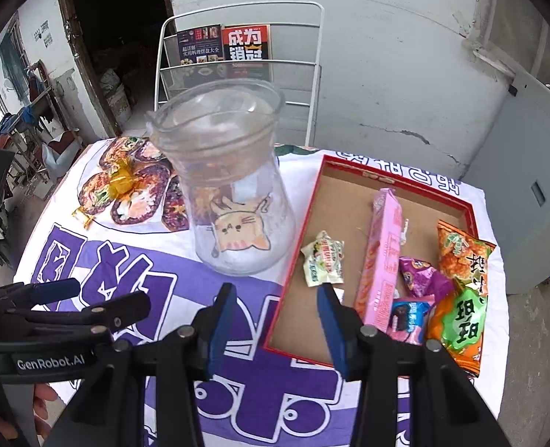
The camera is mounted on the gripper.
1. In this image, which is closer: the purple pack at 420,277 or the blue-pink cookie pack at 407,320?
blue-pink cookie pack
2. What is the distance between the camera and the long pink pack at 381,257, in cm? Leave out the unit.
24.1
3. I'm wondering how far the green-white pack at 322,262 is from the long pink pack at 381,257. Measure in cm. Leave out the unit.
7.1
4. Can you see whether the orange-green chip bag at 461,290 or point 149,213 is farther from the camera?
point 149,213
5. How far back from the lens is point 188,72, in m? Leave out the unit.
0.618
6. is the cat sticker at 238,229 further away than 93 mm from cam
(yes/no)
Yes
